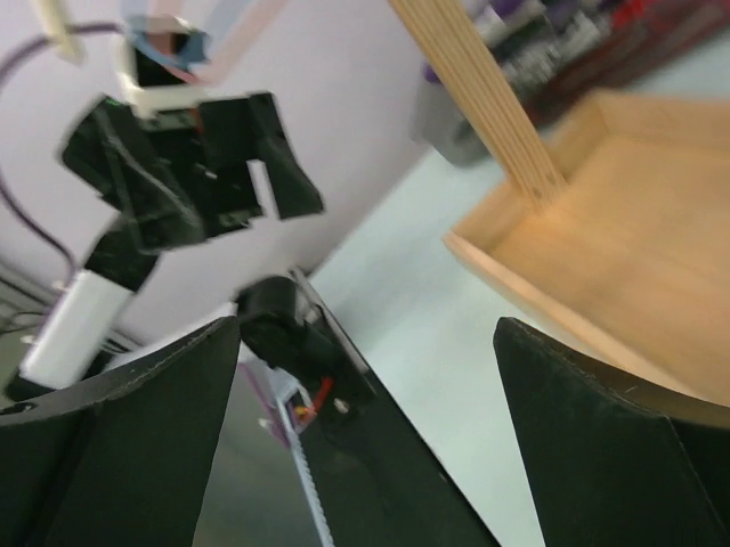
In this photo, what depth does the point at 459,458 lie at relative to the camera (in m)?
0.378

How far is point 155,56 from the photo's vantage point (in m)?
0.323

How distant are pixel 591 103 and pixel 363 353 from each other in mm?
385

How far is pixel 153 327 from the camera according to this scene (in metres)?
0.804

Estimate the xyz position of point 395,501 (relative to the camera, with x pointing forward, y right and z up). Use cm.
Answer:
(38.6, 2.2, -19.6)

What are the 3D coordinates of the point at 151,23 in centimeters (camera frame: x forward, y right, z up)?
(30.8, -15.3, 17.7)

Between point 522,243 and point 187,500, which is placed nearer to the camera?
point 187,500

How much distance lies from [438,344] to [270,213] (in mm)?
451

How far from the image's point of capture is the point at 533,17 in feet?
1.580

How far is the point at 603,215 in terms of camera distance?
43.1 centimetres

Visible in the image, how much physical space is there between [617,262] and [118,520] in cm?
41.1

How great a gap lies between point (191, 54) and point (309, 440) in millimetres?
401

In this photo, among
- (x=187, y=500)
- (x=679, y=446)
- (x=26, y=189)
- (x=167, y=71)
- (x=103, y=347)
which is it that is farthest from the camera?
(x=26, y=189)

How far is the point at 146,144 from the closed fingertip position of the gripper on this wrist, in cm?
23.6

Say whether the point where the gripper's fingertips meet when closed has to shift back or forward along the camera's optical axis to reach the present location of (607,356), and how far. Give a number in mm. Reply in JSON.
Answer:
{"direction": "forward", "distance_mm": 146}

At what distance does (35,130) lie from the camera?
25.76 inches

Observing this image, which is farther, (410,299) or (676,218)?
(410,299)

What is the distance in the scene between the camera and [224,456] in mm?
604

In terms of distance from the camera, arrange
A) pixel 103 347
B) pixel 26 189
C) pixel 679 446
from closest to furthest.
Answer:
pixel 679 446, pixel 103 347, pixel 26 189

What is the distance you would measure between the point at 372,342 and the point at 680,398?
0.476 metres

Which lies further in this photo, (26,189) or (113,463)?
(26,189)

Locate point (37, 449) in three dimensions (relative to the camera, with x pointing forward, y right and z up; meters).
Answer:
(0.060, -0.045, -0.024)

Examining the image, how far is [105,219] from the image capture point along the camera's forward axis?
2.398ft

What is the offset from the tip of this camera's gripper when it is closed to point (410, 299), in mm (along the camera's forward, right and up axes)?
(405, 51, -11)

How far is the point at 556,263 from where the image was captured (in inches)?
17.17

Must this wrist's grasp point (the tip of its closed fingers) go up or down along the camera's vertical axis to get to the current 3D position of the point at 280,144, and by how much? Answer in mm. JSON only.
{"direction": "up", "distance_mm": 117}

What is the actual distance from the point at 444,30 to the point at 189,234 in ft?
0.916
